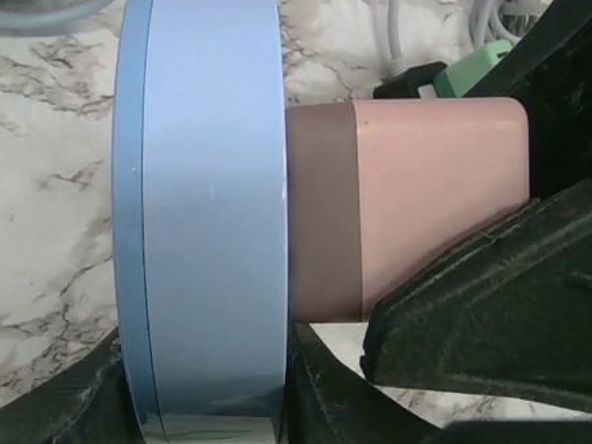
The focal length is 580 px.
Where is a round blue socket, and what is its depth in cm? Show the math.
Pixel: (202, 163)
Endpoints: (113, 212), (285, 212)
Span in pixels = 285 - 113 = 172 px
Actual span ≈ 2.7 cm
Distance from the camera = focal length · actual span / span in pixels = 580 · 2.7 / 172 = 9.1 cm
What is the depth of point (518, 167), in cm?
10.5
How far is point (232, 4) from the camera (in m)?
0.101
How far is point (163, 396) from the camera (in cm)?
10.1
